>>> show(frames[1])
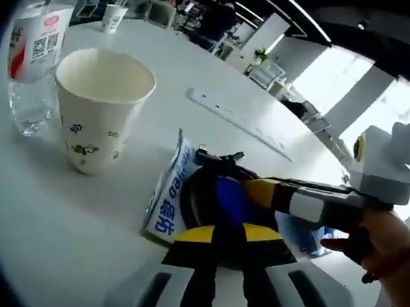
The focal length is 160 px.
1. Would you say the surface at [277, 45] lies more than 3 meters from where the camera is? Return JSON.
{"value": true}
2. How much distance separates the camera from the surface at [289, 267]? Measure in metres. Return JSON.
{"value_m": 0.054}
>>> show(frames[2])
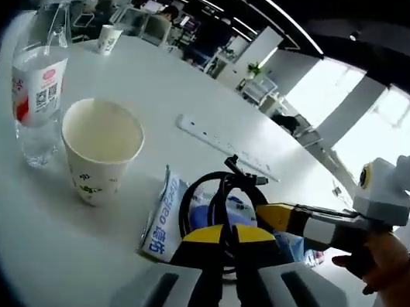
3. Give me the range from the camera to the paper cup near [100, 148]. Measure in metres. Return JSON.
{"value_m": 0.140}
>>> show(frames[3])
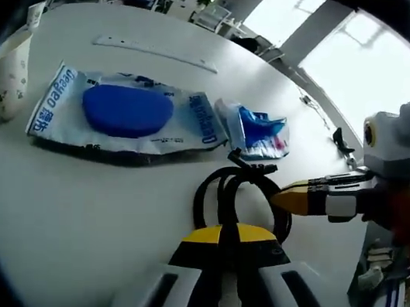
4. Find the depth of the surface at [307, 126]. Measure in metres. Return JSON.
{"value_m": 0.518}
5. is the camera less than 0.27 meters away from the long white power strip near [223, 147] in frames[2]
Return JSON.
{"value": false}
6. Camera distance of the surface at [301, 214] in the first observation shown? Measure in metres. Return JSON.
{"value_m": 0.115}
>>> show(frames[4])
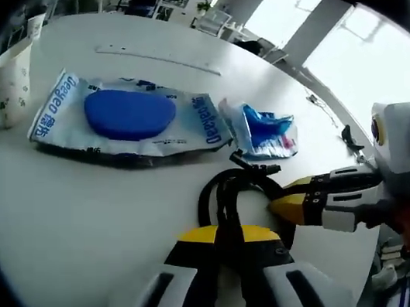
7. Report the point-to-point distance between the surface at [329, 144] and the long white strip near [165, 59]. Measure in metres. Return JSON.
{"value_m": 0.556}
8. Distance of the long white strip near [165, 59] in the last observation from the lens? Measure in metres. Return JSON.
{"value_m": 0.292}
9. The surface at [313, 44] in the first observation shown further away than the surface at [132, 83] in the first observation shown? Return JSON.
{"value": true}
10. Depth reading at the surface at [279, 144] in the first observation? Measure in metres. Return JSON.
{"value_m": 0.385}
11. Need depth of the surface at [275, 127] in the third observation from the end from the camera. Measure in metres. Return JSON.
{"value_m": 0.846}
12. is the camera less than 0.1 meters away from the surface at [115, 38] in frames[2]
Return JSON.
{"value": false}
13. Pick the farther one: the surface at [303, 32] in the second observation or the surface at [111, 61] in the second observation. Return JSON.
{"value": "surface at [303, 32] in the second observation"}
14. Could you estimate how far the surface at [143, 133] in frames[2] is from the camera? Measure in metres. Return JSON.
{"value_m": 0.124}
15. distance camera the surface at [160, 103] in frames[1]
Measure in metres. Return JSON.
{"value_m": 0.226}
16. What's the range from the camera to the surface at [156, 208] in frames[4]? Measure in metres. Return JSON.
{"value_m": 0.121}
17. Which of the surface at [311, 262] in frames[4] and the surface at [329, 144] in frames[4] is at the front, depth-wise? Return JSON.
{"value": "surface at [311, 262] in frames[4]"}
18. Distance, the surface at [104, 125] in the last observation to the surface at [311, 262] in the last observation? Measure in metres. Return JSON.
{"value_m": 0.273}
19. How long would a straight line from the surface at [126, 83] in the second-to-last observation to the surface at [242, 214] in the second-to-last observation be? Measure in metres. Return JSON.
{"value_m": 0.213}
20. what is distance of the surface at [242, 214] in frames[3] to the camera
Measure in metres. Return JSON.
{"value_m": 0.161}
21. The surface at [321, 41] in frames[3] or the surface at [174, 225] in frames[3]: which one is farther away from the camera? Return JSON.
{"value": "surface at [321, 41] in frames[3]"}
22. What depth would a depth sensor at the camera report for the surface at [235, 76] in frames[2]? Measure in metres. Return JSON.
{"value_m": 2.702}
